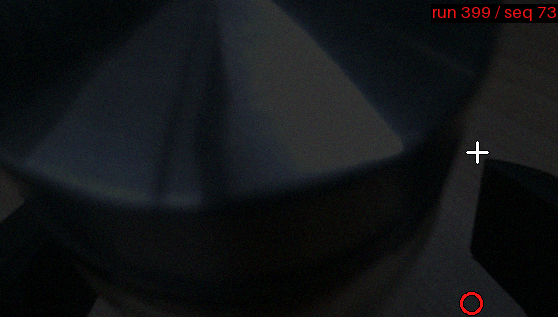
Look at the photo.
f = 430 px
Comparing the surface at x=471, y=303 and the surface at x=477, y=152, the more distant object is the surface at x=477, y=152.
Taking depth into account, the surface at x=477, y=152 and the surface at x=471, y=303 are 57 millimeters apart.
